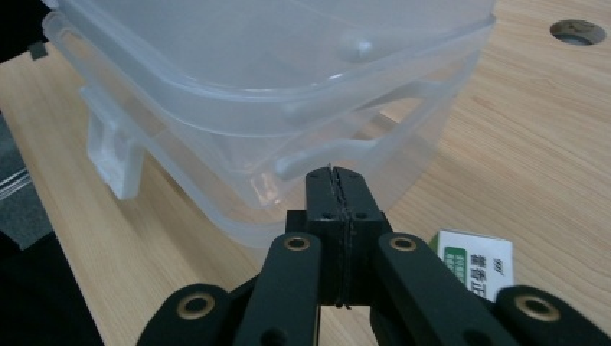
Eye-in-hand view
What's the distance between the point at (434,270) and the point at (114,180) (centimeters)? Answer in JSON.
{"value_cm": 22.5}

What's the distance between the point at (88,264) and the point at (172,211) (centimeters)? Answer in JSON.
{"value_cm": 7.3}

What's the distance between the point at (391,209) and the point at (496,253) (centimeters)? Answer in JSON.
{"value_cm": 12.1}

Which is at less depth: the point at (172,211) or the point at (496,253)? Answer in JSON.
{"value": "point at (496,253)"}

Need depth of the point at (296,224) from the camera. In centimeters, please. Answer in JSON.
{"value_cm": 9.1}

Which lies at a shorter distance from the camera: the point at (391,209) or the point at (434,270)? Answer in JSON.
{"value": "point at (434,270)"}

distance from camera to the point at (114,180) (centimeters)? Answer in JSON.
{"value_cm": 22.0}

